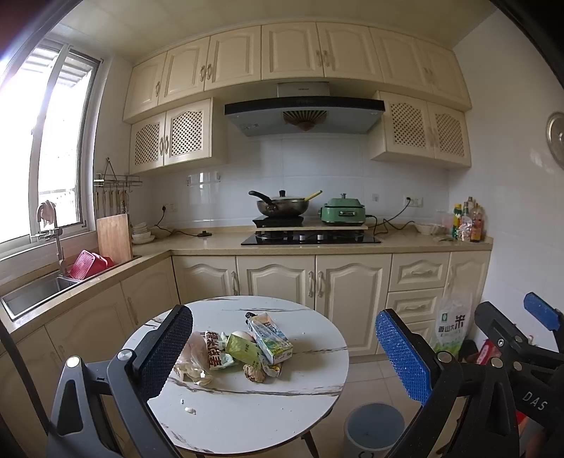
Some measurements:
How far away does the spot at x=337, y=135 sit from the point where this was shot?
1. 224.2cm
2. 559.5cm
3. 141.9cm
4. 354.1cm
3
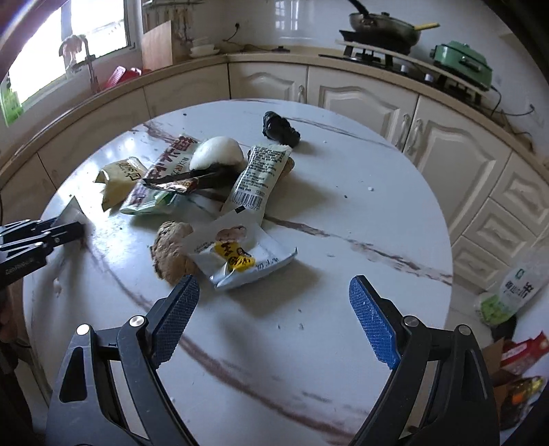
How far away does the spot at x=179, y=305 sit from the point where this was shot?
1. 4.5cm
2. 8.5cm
2
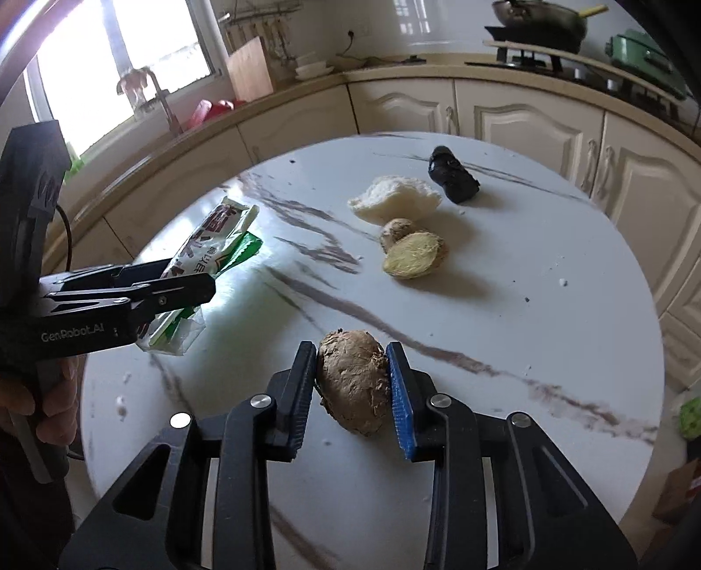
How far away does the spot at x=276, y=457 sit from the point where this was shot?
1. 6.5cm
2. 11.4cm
1
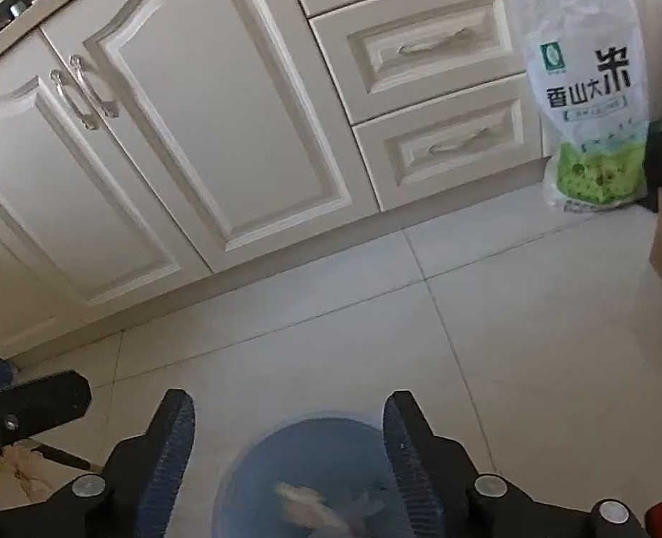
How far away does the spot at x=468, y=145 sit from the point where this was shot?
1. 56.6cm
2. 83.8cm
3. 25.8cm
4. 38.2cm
2
